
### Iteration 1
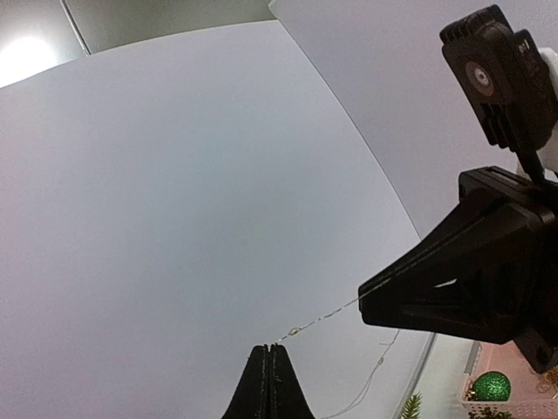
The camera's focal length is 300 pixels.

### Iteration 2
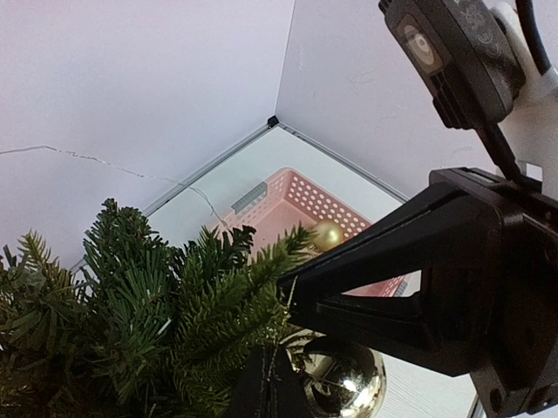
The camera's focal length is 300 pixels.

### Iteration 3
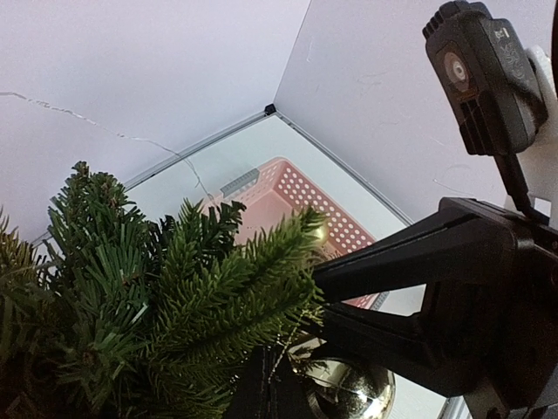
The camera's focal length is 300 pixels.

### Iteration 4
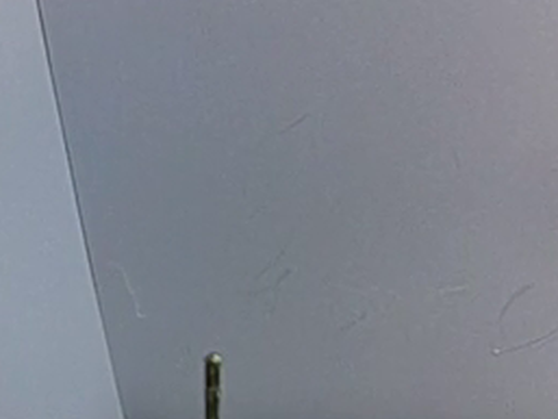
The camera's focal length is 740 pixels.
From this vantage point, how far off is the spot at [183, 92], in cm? roughly 71.9 cm
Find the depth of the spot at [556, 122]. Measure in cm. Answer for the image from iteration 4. roughly 68.1 cm
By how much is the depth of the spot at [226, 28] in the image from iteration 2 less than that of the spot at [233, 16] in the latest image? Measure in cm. 22.3 cm
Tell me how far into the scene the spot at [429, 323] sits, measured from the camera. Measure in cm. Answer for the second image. roughly 9.7 cm
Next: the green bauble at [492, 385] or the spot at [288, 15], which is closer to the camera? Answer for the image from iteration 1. the green bauble at [492, 385]
